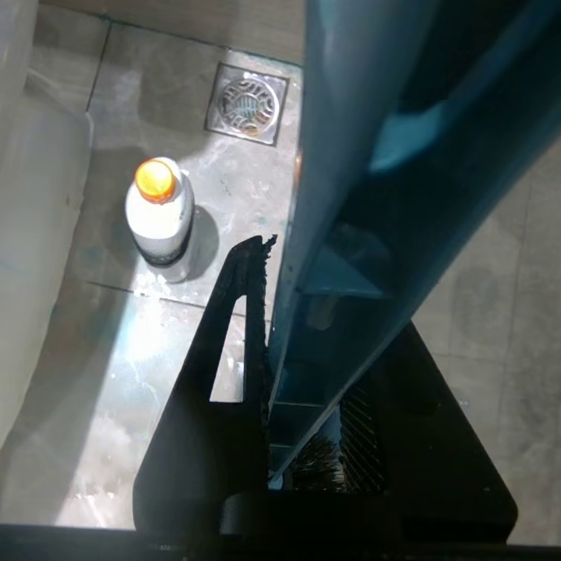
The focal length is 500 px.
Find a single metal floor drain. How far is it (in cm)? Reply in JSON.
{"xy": [246, 104], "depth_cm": 72.8}
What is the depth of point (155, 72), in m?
0.719
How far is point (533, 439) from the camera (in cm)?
66.2
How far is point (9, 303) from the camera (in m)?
0.540
